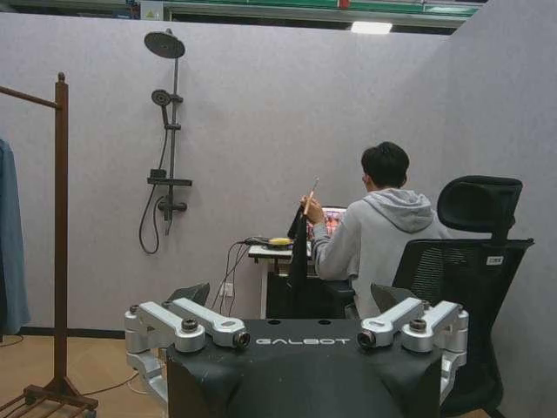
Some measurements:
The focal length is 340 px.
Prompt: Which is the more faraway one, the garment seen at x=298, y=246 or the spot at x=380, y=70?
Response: The spot at x=380, y=70

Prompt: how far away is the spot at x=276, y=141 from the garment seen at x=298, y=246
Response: 1.05 m

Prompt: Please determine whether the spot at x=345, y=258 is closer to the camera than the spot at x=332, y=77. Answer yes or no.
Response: Yes

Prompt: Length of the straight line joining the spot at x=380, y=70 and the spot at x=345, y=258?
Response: 1.48 m

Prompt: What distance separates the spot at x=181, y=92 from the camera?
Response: 2.20 m

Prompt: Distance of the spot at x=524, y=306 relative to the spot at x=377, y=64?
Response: 1.59 m

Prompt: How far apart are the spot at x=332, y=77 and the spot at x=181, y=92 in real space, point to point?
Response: 0.98 m

